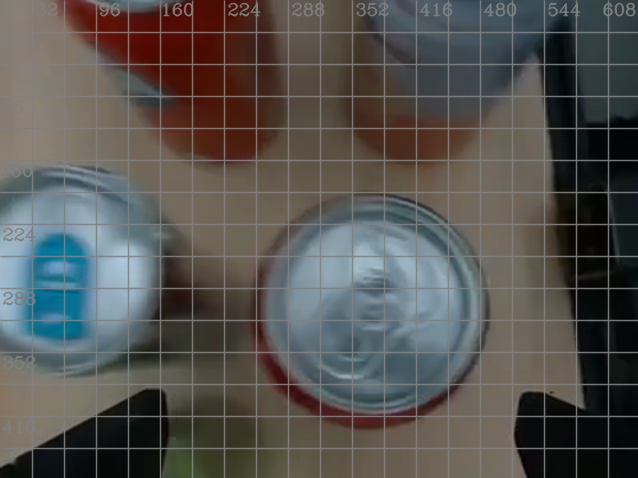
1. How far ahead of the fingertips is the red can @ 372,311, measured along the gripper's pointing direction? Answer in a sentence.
Moving straight along its axis, the tool tip reaches the level of the red can @ 372,311 after 4.4 centimeters.
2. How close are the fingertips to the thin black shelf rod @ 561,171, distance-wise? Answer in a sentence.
The gap from the gripper tips to the thin black shelf rod @ 561,171 is around 26.0 centimeters.
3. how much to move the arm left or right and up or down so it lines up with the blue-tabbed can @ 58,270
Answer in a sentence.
Depth aside, aligning with the blue-tabbed can @ 58,270 needs a move of 6.7 centimeters to the left and 1.9 centimeters up.
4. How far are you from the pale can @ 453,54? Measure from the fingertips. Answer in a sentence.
The pale can @ 453,54 is located 12.2 centimeters from the end effector's fingertips.
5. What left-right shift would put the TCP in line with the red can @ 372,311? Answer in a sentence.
Seen from the wrist camera, the red can @ 372,311 is offset from the fingertips by 1.0 centimeters to the right.
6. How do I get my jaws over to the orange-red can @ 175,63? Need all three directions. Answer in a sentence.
Using the gripper's own axes, the move from the fingertips to the orange-red can @ 175,63 is 4.6 centimeters to the left, 6.8 centimeters up and 9.2 centimeters forward.
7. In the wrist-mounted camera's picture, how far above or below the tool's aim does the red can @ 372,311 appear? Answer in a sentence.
Measured in the wrist cam image, the red can @ 372,311's vertical distance from the end effector's aim line is 0.6 centimeters up.
